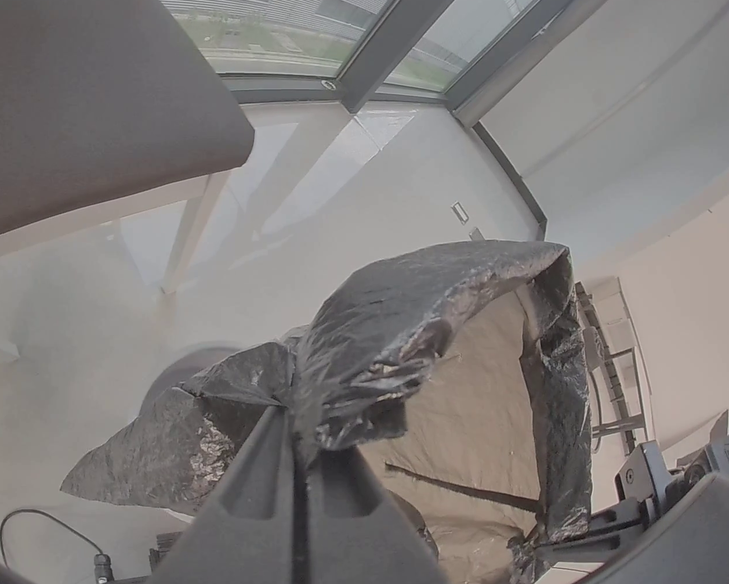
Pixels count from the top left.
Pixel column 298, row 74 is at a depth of 966 mm.
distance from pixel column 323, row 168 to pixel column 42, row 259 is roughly 846 mm
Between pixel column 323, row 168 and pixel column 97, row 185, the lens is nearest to pixel column 97, row 185.
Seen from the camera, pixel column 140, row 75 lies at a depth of 173 mm.
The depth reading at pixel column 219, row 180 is 271 mm.
